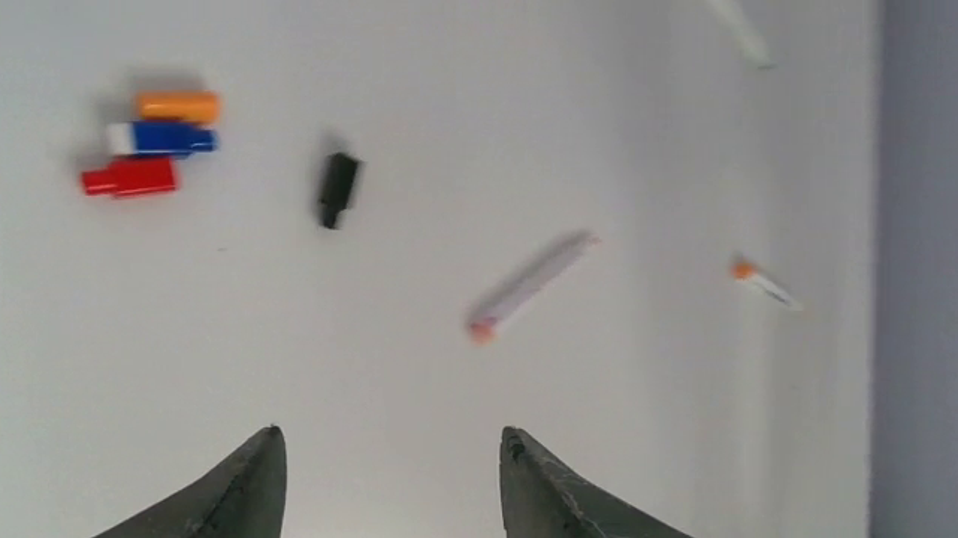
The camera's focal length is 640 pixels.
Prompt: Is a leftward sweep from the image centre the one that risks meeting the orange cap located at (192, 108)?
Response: yes

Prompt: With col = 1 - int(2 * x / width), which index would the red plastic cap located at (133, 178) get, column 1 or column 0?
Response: column 1

